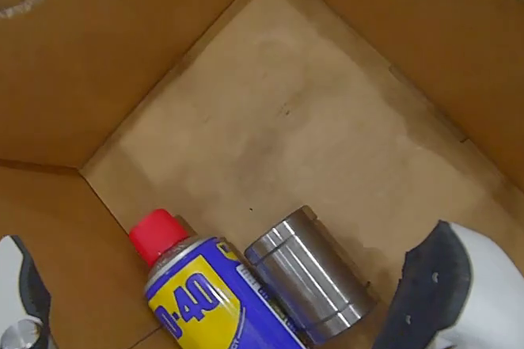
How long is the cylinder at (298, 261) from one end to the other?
about 6.9 centimetres
